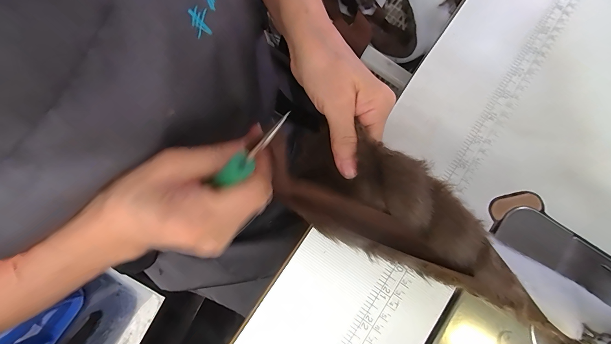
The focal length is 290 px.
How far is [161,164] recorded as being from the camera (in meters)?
0.167

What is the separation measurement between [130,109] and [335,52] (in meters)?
0.129

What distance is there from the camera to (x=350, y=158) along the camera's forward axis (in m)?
0.209

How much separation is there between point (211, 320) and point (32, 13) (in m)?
0.960

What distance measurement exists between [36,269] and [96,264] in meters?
0.035

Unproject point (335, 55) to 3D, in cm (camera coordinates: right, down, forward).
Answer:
(2.0, -7.7, 19.5)

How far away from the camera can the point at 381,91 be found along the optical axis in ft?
0.662

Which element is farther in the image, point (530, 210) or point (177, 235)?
point (530, 210)

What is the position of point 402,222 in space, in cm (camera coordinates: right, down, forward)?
(6.6, 3.4, 19.7)

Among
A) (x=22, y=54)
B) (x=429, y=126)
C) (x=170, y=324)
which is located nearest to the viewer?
(x=22, y=54)

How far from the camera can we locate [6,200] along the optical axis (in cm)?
14.0

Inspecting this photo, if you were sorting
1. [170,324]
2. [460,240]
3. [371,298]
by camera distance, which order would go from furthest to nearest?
[170,324] > [371,298] > [460,240]

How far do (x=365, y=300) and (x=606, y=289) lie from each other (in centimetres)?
19.0

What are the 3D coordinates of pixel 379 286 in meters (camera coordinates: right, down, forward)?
(0.058, 0.090, 0.230)

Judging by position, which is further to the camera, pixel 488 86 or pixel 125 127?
pixel 488 86

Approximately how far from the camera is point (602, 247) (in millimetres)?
235

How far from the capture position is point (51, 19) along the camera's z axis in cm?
11.8

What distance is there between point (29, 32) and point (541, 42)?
35.9cm

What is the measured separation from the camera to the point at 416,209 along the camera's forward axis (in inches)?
7.59

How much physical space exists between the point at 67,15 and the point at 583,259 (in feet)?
1.204

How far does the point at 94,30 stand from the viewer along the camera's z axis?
0.134 metres

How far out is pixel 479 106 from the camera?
25.5cm

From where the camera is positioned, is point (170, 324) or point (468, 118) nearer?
point (468, 118)
